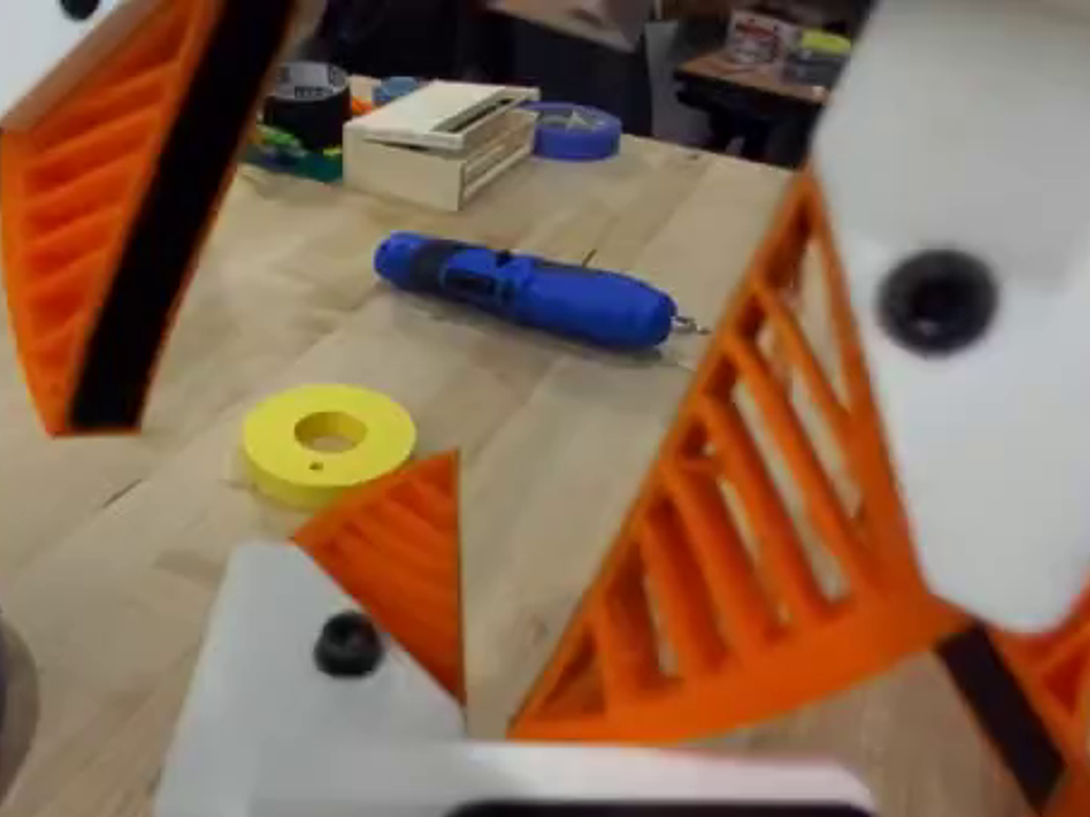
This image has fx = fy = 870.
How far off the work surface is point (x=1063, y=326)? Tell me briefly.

It's 9.7 inches up.

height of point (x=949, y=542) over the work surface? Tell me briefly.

Its height is 8.9 inches.

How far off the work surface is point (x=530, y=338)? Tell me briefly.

It's 0.0 inches up.

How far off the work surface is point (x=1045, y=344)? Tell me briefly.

It's 9.7 inches up.

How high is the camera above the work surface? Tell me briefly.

The camera is at 11.1 inches.

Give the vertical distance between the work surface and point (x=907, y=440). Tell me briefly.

It's 9.2 inches up.

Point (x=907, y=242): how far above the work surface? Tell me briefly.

It's 9.8 inches up.

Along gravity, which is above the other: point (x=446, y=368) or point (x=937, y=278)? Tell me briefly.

Point (x=937, y=278) is higher.

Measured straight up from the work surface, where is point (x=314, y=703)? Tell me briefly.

It's 7.2 inches up.

